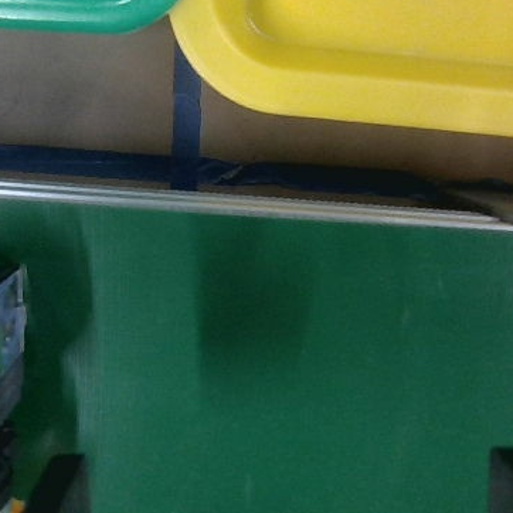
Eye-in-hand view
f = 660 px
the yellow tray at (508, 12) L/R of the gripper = right
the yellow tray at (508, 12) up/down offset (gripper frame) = up: 12.4 cm
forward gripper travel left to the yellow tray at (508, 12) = 8.0 cm
